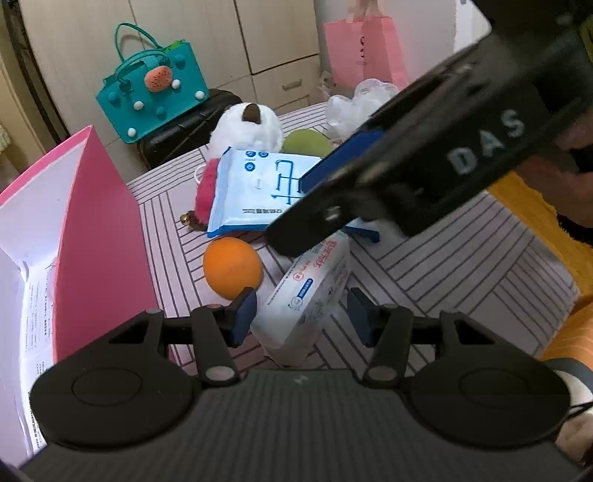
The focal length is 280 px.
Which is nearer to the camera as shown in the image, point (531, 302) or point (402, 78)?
point (531, 302)

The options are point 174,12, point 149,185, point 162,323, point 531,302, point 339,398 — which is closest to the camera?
point 339,398

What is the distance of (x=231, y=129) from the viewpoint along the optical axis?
0.786ft

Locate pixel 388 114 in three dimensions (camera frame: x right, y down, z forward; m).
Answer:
(0.050, -0.063, 0.139)

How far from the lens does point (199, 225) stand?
237mm

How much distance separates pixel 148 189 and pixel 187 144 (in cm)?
52.4

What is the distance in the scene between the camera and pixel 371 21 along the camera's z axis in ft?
2.174

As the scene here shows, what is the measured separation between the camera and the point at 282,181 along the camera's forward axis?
0.681 ft

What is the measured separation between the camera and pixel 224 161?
0.214 meters

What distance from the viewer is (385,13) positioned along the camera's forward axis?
25.72 inches

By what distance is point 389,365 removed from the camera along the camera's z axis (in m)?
0.061

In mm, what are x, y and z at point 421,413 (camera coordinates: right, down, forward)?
(26, 39, 44)

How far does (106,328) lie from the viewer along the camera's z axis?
0.107 metres

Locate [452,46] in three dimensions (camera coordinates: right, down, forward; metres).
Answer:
(0.421, -0.500, 0.545)

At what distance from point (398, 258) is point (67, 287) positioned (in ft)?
0.686

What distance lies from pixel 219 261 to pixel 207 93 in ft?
2.429

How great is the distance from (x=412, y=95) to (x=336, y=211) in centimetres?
8.5

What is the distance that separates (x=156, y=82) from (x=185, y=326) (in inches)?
29.03

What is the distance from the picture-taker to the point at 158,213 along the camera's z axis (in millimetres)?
265

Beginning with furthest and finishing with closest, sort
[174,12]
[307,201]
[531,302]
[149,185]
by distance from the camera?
[174,12], [149,185], [531,302], [307,201]

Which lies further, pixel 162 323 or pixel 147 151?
pixel 147 151

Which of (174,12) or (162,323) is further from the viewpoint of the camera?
(174,12)
